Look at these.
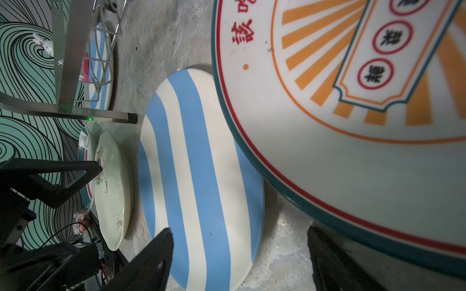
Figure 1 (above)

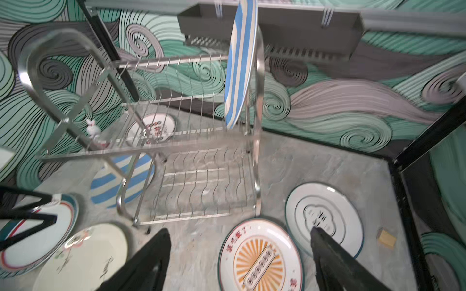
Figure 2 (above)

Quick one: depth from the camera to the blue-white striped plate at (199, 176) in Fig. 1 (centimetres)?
16.0 centimetres
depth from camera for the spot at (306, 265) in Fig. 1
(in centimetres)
9.9 centimetres
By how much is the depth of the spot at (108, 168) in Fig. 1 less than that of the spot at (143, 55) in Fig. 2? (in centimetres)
35.2 centimetres
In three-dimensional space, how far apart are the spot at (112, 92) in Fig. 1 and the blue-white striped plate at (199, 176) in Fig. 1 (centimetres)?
31.1 centimetres
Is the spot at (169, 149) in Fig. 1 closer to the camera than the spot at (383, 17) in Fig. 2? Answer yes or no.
yes
